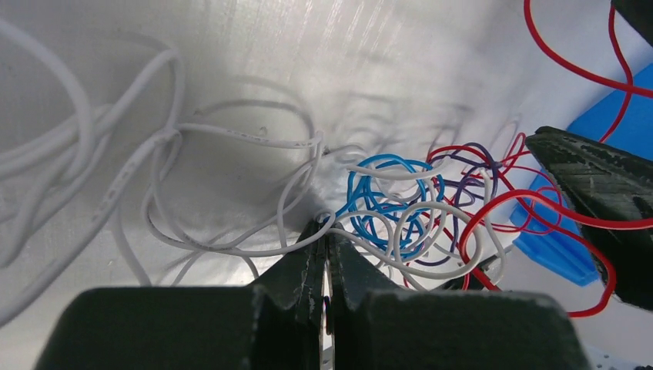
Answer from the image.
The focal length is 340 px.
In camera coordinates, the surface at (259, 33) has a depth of 3.2 inches.
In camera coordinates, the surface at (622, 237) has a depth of 5.2 inches.
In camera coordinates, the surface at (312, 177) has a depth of 5.1 inches.
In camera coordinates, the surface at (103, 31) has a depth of 2.5 inches.
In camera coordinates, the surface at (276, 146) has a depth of 4.3 inches.
